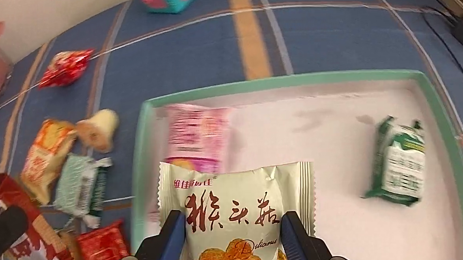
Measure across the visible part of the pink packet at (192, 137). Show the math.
Actual size: about 4.9 cm
Endpoints: (168, 135), (229, 141)
Size in pixels = sqrt((229 - 168)^2 + (141 - 135)^2) = 61 px
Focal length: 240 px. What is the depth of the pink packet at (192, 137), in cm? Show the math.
Distance from the camera = focal length * actual size / size in pixels = 240 * 4.9 / 61 = 19.3 cm
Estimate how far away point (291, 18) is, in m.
0.27
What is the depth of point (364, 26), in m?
0.25
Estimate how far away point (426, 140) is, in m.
0.18
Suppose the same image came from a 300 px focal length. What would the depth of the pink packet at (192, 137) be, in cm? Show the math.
Distance from the camera = focal length * actual size / size in pixels = 300 * 4.9 / 61 = 24.1 cm
